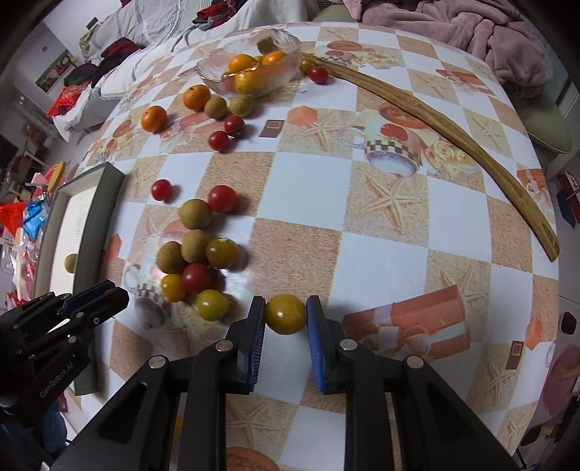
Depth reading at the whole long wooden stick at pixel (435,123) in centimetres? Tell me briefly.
Looks like 15.1 cm.
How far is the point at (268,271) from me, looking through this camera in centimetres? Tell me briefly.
Roughly 15.6 cm from the viewpoint.
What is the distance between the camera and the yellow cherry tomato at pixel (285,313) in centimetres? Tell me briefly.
11.1 cm.
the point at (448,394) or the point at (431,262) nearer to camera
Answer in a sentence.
Pretty sure it's the point at (448,394).
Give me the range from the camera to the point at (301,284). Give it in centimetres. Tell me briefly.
Somewhere near 14.9 cm.
